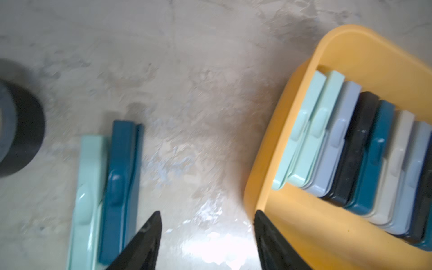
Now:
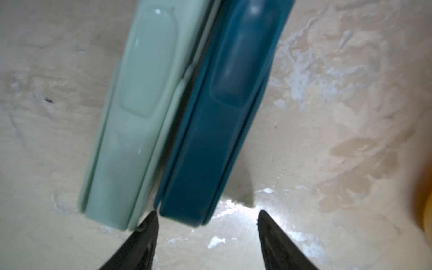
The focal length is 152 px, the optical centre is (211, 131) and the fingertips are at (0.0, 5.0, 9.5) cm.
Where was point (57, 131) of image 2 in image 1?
[46, 243]
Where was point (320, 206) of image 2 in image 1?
[200, 228]
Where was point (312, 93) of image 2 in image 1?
[171, 175]
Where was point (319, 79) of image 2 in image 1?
[171, 169]
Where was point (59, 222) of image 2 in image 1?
out of view
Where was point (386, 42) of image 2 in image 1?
[192, 144]
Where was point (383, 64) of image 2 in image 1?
[196, 153]
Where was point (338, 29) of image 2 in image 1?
[170, 147]
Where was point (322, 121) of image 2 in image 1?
[181, 185]
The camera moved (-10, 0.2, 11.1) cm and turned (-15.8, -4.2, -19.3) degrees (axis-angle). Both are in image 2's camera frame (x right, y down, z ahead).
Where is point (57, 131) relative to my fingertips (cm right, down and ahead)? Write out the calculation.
Same point in image 1: (46, 243)
Lens distortion: small
Without the rotation = (46, 243) rotated by (15.8, 4.2, 19.3) degrees = (66, 137)
Parallax in x = 66 - 57 = 9 px, too small to triangulate
Estimated depth ≈ 8.9 cm
Right of the camera = (x - centre x) * depth / focal length = (57 - 211) * 8.9 / 152 = -9.0 cm
Down from the camera = (y - centre y) * depth / focal length = (131 - 131) * 8.9 / 152 = 0.0 cm
Offset = (right, down, depth) - fingertips = (-9.0, 0.0, 8.9) - (0.0, 5.0, 9.5) = (-9.0, -5.0, -0.6) cm
Is that point where the fingertips would close? no
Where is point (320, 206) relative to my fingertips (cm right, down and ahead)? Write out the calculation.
Same point in image 1: (200, 228)
Lens distortion: small
Without the rotation = (200, 228) rotated by (15.8, 4.2, 19.3) degrees = (191, 171)
Parallax in x = 191 - 320 = -129 px
Pixels from centre = 191 - 211 = -20 px
Depth = (focal length * move right - pixels from centre * move ahead) / parallax = (152 * (-10) - (-20) * 11.1) / (-129) = (-1520 - (-222)) / (-129) = -1298 / (-129) = 10.1 cm
Right of the camera ≈ 7.3 cm
Down from the camera ≈ 4.7 cm
Offset = (right, down, depth) - fingertips = (7.3, 4.7, 10.1) - (0.0, 5.0, 9.5) = (7.3, -0.3, 0.6) cm
Is that point where the fingertips would close? no
